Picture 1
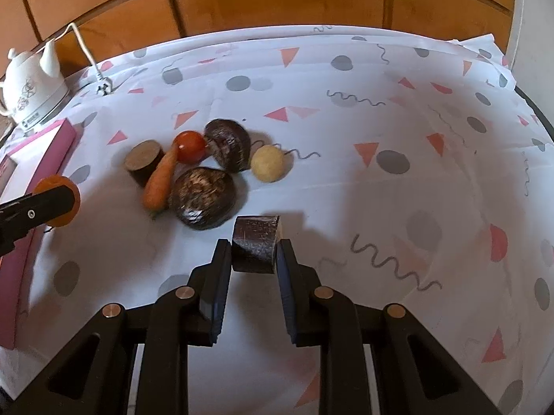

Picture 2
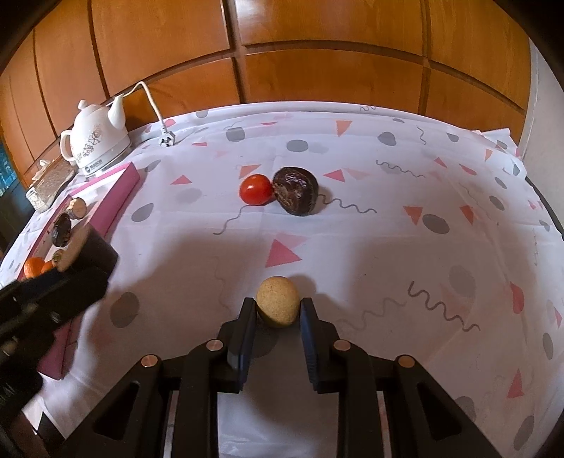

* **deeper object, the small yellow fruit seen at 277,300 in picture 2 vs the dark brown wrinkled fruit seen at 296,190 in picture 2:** The dark brown wrinkled fruit
